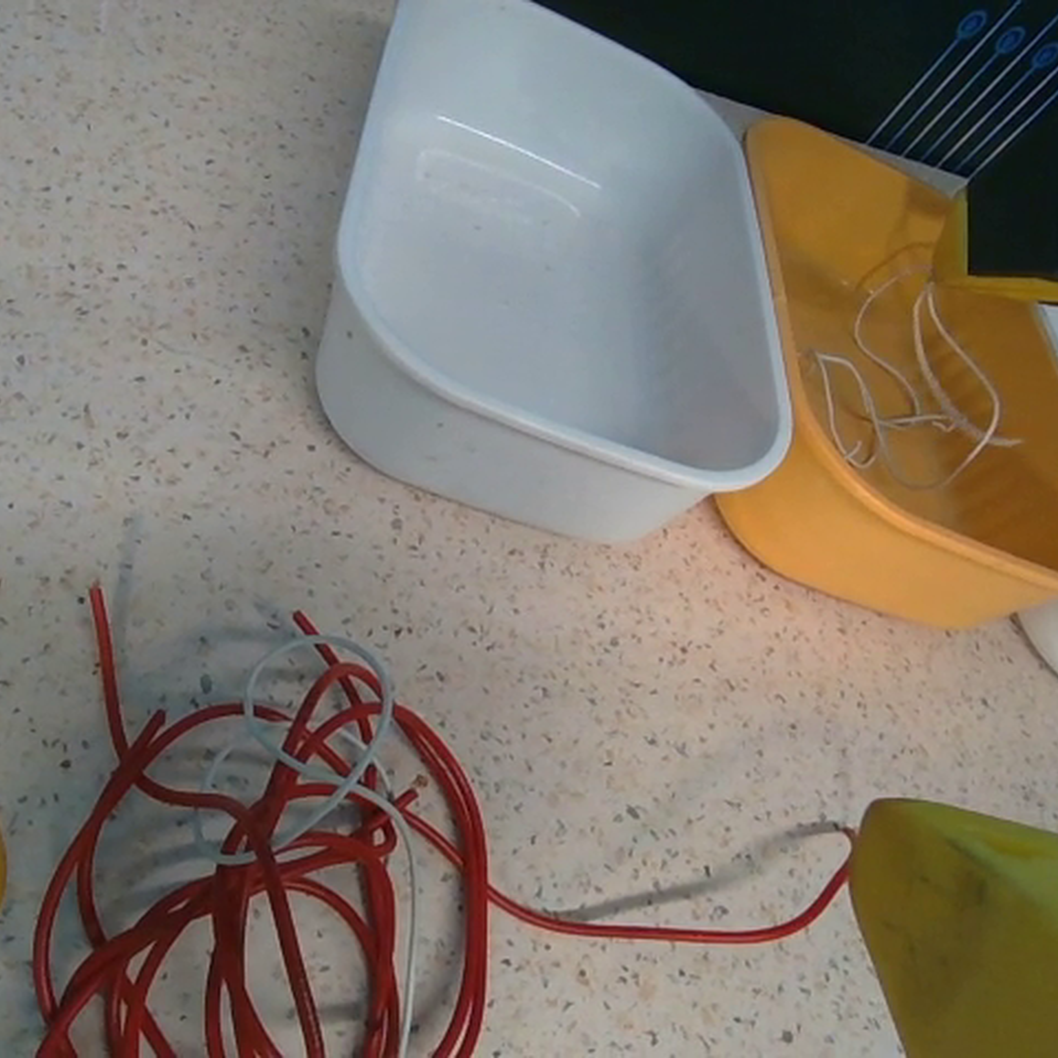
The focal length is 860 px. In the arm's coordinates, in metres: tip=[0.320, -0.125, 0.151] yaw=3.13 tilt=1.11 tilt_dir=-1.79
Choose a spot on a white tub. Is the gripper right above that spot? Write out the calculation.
White tub: pixel (552, 347)
Where the gripper would land: (227, 963)
Offset right in the image ≈ 0.108 m
Offset up in the image ≈ 0.242 m
Image right, in the arm's axes = (cos(yaw), sin(yaw)) = (cos(3.13), sin(3.13)) = (-1.000, 0.012)
Image up, in the arm's axes = (-sin(yaw), cos(yaw)) = (-0.012, -1.000)
Move = offset right × image right + offset up × image up = 0.108 × (-1.000, 0.012) + 0.242 × (-0.012, -1.000) = (-0.111, -0.241) m
Goal = tip + move = (0.320, -0.125) + (-0.111, -0.241) = (0.209, -0.366) m
Length of the move = √((-0.111)² + (-0.241)²) = 0.265 m
Lined up (within 0.02 m)? 0.265 ≥ 0.02, so no
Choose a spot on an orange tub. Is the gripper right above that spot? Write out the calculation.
Orange tub: pixel (1017, 534)
Where the gripper would land: (227, 963)
Offset right in the image ≈ 0.317 m
Offset up in the image ≈ 0.186 m
Image right, in the arm's axes = (cos(yaw), sin(yaw)) = (cos(3.13), sin(3.13)) = (-1.000, 0.012)
Image up, in the arm's axes = (-sin(yaw), cos(yaw)) = (-0.012, -1.000)
Move = offset right × image right + offset up × image up = 0.317 × (-1.000, 0.012) + 0.186 × (-0.012, -1.000) = (-0.319, -0.182) m
Goal = tip + move = (0.320, -0.125) + (-0.319, -0.182) = (0.001, -0.307) m
Length of the move = √((-0.319)² + (-0.182)²) = 0.367 m
Lined up (within 0.02 m)? 0.367 ≥ 0.02, so no
